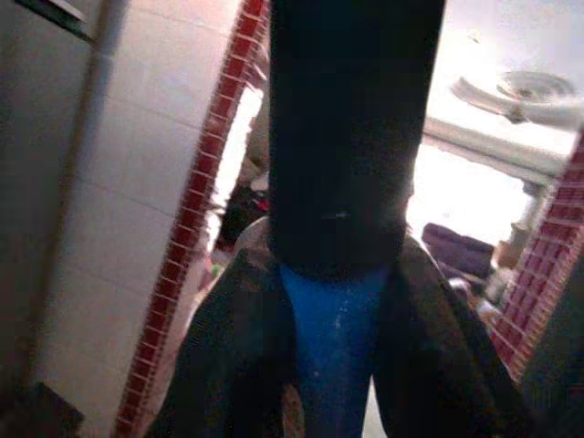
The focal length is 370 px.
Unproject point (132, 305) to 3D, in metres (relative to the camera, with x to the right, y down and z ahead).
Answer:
(-0.398, 0.222, 0.916)

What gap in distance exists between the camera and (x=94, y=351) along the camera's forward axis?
932 mm

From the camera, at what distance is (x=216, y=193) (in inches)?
34.51

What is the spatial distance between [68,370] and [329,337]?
111.2cm

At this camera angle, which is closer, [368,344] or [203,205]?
[368,344]

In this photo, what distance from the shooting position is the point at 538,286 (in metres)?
0.899

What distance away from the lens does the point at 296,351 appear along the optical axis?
2.72 inches

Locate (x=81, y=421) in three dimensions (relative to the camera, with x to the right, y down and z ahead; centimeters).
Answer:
(-54.1, 52.5, 94.6)

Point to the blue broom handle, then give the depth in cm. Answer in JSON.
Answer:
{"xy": [332, 338], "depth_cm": 6.8}

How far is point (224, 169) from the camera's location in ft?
2.833

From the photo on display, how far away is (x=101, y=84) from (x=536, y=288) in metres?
1.148

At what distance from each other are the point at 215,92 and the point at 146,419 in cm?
80.3

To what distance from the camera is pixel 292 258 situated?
0.064 metres

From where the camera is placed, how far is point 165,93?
2.737 feet

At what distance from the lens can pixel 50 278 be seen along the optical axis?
0.870 meters

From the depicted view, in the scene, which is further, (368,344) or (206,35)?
(206,35)
